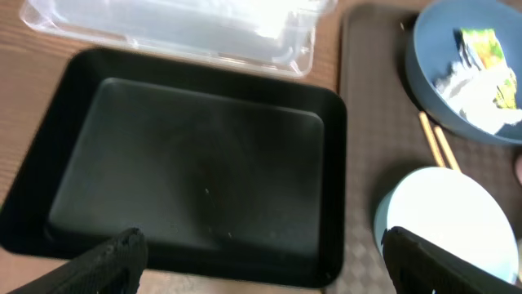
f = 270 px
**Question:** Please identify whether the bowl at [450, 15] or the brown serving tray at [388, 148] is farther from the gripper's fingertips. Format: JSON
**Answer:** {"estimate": "bowl"}

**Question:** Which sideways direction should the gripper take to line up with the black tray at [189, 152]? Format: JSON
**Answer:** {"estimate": "left"}

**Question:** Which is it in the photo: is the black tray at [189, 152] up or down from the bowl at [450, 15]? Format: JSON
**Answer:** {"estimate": "down"}

